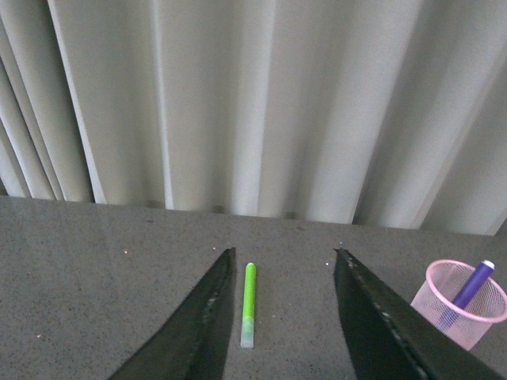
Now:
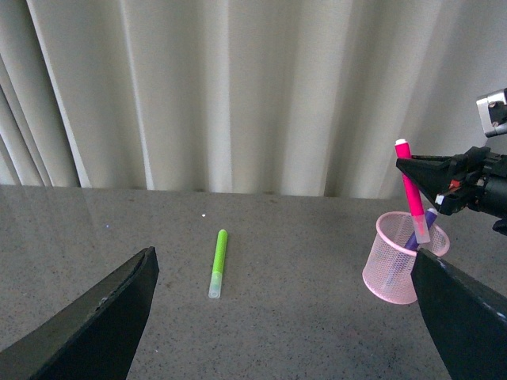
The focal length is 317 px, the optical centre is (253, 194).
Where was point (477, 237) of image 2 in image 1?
out of view
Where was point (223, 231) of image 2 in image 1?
[252, 265]
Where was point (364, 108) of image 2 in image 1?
[405, 135]
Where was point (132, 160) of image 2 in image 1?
[151, 176]
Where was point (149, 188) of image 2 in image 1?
[168, 207]
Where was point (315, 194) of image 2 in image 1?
[344, 221]
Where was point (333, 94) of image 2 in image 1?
[377, 122]
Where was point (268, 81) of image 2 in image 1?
[306, 103]
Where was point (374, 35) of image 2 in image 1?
[425, 60]
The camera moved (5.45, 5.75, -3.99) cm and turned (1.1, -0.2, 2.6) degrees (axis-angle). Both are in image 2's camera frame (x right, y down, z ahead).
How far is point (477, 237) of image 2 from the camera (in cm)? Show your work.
Match in image 1: out of view, so can't triangulate
Depth ≈ 56.7 cm
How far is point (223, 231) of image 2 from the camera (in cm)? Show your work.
Match in image 1: (252, 265)
Lens distortion: small
Corrected for the turn = (252, 265) rotated by (-1.1, 0.2, -2.6) degrees = (256, 271)
Parallax in y = 271 - 231 = 40 px
Pixels from centre = 271 - 194 = 77 px
Depth = (focal length * move down - pixels from centre * move ahead) / parallax = (317 * 5.75 - 77 * (-3.99)) / 40 = (1822.75 - (-307.23)) / 40 = 2129.98 / 40 = 53.2 cm
